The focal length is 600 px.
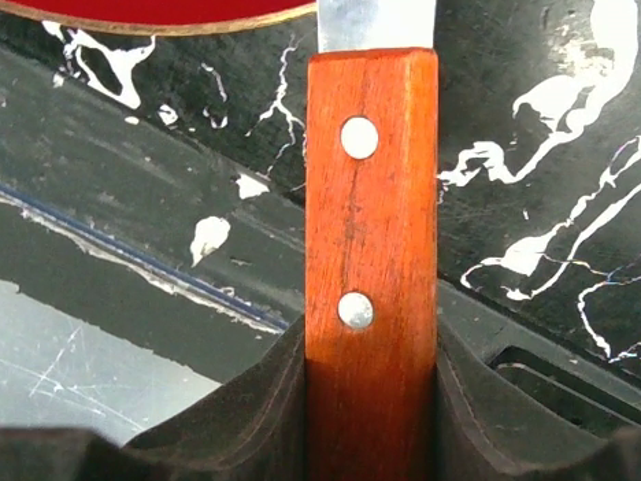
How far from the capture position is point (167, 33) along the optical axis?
176 millimetres

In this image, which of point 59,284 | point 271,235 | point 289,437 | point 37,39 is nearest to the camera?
point 289,437

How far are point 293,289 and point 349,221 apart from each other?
0.154m

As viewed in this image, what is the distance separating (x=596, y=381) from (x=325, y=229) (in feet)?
0.647

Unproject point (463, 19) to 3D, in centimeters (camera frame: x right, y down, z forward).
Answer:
(4.1, -6.3, 16.8)

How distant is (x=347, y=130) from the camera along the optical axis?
9.5cm

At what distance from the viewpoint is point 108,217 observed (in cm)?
24.8

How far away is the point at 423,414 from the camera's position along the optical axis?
0.105 m

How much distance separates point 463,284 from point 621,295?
59 millimetres

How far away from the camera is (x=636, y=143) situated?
0.177 metres

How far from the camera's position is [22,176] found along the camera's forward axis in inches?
9.62

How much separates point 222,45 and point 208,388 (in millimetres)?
178

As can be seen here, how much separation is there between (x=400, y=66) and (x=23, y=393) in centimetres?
32.6

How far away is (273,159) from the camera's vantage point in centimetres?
21.1

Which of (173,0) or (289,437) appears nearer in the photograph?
(289,437)

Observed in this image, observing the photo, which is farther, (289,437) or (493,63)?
(493,63)

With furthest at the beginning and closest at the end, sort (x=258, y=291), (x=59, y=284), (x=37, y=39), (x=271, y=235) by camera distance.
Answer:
(x=59, y=284) → (x=258, y=291) → (x=271, y=235) → (x=37, y=39)

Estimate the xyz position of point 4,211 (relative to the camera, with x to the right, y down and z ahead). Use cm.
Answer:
(-12.8, -1.2, 25.5)

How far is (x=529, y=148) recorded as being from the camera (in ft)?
0.613

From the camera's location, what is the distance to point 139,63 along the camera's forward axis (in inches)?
7.88

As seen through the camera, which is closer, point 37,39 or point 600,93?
point 600,93

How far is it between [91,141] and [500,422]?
0.636ft

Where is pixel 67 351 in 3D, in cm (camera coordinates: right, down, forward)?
(-12.5, 5.5, 30.8)
